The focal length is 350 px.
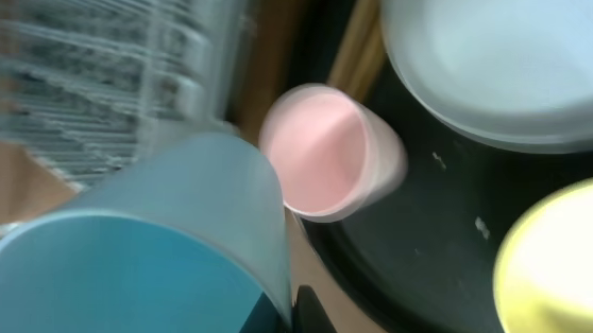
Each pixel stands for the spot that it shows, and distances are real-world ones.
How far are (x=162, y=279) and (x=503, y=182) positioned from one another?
0.21m

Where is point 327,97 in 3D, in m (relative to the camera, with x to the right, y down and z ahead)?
(0.018, -0.040, 0.199)

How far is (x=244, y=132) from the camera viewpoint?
355 mm

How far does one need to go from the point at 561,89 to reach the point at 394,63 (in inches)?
4.03

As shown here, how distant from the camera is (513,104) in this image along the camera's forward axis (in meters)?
0.22

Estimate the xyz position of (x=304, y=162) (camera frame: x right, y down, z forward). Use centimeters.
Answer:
(0.5, -0.2, 22.4)

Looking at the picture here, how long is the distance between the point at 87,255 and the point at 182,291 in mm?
36

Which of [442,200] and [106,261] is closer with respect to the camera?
[106,261]

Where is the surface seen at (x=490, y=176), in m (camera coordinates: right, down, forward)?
(0.126, 0.007, 0.226)

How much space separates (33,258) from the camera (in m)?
0.09

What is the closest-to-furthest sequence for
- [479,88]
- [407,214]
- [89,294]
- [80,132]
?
1. [89,294]
2. [479,88]
3. [407,214]
4. [80,132]

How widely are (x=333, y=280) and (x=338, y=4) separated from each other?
9.15 inches

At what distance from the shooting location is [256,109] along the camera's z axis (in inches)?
13.56

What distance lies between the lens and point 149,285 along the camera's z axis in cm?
12.0

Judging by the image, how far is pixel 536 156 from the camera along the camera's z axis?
0.21 metres

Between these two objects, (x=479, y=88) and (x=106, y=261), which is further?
(x=479, y=88)

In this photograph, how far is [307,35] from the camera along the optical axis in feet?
0.98

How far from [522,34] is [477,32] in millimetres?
25

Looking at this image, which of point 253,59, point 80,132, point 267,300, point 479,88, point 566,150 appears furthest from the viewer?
point 80,132

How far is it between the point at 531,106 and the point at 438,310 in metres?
0.15

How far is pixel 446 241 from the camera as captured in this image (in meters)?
0.24

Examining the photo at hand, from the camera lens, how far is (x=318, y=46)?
0.30 m

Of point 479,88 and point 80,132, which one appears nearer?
point 479,88
